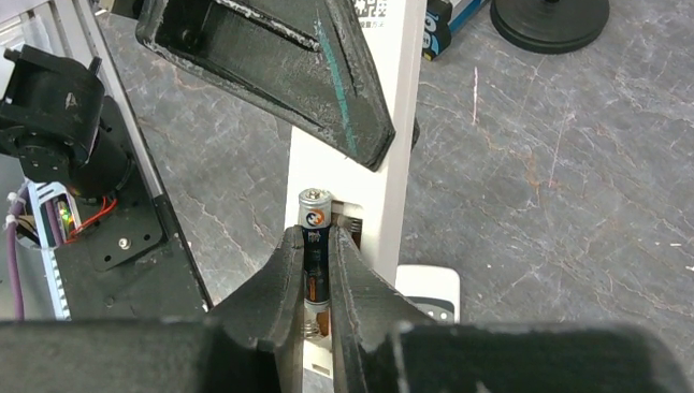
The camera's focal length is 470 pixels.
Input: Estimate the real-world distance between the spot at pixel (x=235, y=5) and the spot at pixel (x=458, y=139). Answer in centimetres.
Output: It's about 33.6 centimeters.
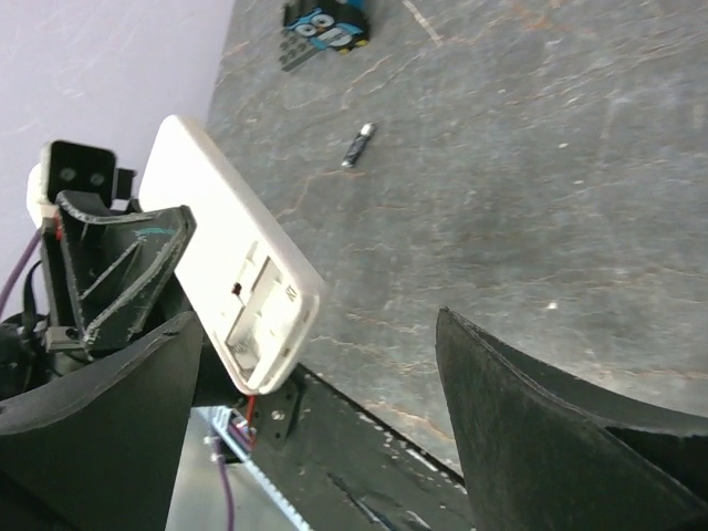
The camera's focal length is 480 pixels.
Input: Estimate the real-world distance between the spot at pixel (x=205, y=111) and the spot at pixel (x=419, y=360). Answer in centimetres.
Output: It's about 54.5 centimeters.
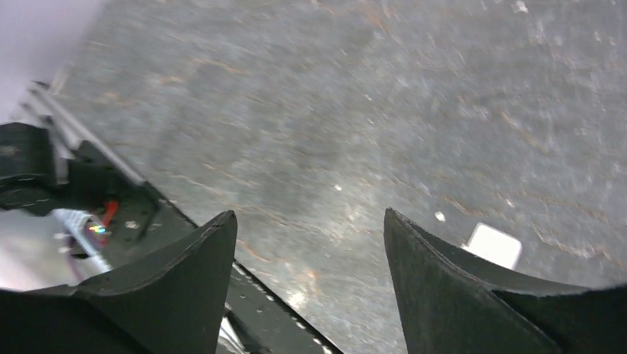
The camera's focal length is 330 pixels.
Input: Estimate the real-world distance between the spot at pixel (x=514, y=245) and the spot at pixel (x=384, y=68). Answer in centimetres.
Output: It's about 20.2 centimeters.
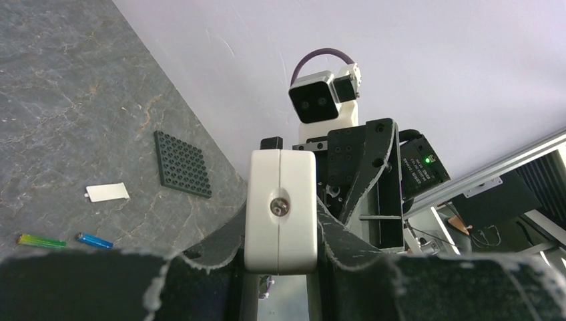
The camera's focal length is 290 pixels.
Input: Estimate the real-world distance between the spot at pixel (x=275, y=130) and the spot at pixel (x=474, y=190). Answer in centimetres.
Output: It's about 68.2 centimeters.
